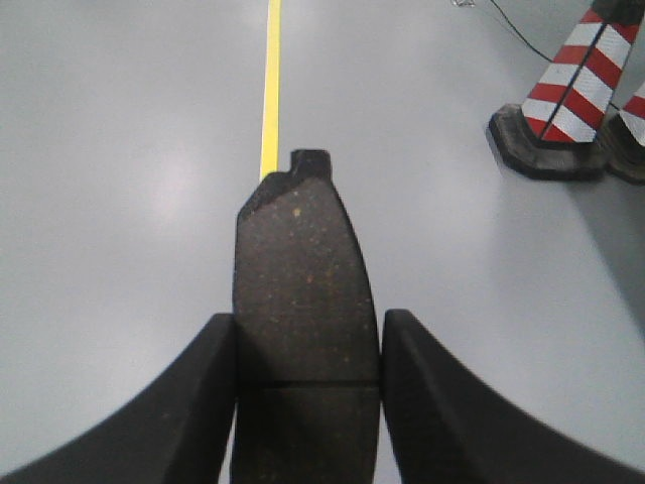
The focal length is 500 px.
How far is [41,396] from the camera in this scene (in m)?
1.088

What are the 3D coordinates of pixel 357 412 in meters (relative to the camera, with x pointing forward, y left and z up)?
(0.132, -0.012, -0.051)

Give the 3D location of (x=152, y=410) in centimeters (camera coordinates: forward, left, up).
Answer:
(7.6, 2.4, -2.9)

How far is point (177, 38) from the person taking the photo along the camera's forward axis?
6.915 feet

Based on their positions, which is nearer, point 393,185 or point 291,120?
point 393,185

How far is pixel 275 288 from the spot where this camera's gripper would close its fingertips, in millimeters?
29

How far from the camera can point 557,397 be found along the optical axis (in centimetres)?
116.9

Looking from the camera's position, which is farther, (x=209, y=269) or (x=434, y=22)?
(x=434, y=22)

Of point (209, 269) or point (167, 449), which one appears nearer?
point (167, 449)

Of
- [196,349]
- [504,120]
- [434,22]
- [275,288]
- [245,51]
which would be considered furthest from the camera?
[434,22]

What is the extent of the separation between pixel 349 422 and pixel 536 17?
9.260 ft

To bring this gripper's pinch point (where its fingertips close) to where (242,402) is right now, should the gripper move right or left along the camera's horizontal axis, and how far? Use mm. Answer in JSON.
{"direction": "left", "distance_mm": 19}

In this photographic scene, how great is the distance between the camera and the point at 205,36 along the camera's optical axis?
213.5 centimetres

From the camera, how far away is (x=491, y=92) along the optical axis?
79.39 inches

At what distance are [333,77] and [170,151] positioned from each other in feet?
2.482

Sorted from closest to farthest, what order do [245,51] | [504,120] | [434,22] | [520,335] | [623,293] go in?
[520,335], [623,293], [504,120], [245,51], [434,22]

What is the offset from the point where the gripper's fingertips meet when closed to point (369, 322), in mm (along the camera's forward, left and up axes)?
(19, -16, 1)

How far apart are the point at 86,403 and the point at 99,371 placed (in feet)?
0.243

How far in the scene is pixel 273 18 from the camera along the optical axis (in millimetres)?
2306

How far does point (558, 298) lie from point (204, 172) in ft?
3.604

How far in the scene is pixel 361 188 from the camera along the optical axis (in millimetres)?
1593

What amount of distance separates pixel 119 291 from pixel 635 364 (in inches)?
51.52

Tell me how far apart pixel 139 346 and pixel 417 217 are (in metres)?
0.866

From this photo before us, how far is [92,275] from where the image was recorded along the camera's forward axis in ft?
4.270

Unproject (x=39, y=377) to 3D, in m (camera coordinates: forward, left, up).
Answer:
(1.115, 0.604, -0.351)

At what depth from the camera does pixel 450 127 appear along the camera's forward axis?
72.54 inches

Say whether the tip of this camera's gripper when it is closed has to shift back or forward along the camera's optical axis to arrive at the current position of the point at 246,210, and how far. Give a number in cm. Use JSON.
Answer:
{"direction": "forward", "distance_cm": 4.2}
